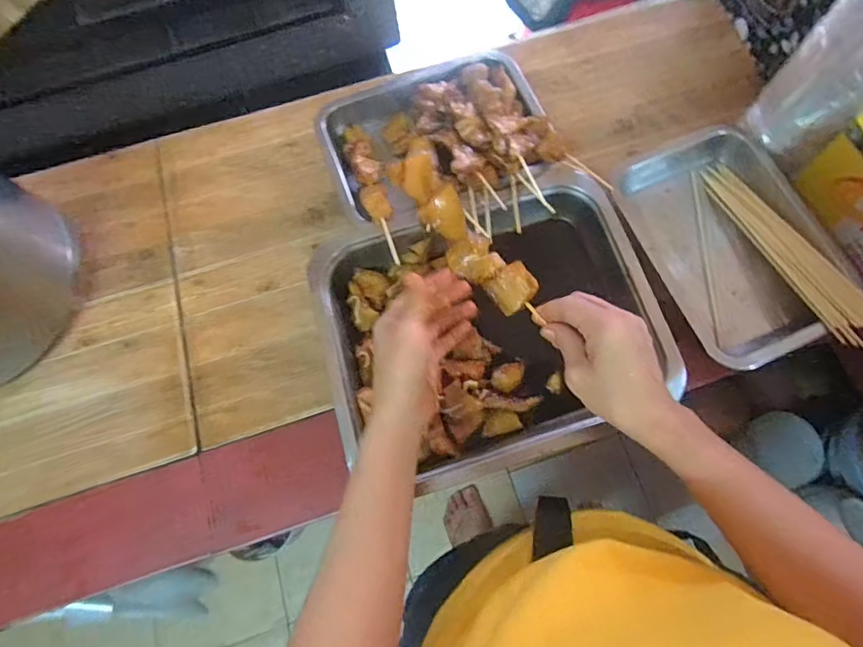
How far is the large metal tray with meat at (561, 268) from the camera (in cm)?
54.0
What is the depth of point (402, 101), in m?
0.569
